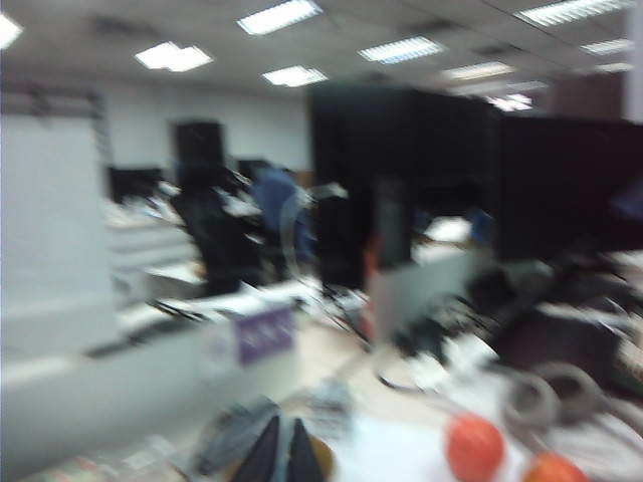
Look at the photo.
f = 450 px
Quick one: depth of the point at x=594, y=35?
(1) 11.2 feet
(2) 15.8 feet
Answer: (2)
Range to the point at x=227, y=459?
(1) 2.0 feet
(2) 1.3 feet
Answer: (1)
How far into the scene is the point at x=250, y=69, counting from the camera?
(1) 85.7 feet
(2) 31.2 feet
(3) 18.8 feet
(4) 51.7 feet
Answer: (3)
Please report the distance between the lens and the point at x=500, y=76.
(1) 20.2 feet
(2) 11.1 feet
(3) 66.5 feet
(4) 36.6 feet
Answer: (1)
Depth-wise, which is further back, the point at x=597, y=406 or the point at x=264, y=49?
(1) the point at x=597, y=406
(2) the point at x=264, y=49
Answer: (2)
Depth to the point at x=592, y=263, please.
(1) 4.6 feet
(2) 2.5 feet
Answer: (1)
